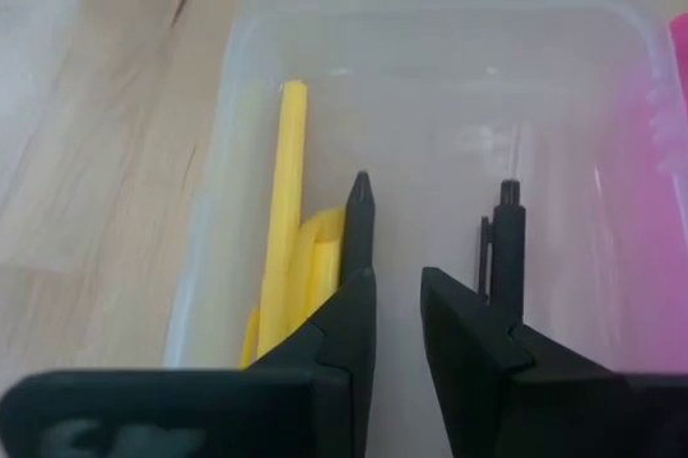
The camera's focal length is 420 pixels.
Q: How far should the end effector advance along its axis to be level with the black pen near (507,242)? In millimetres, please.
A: Still 34 millimetres.
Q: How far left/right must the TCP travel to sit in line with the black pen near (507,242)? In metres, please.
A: Should be 0.040 metres right.
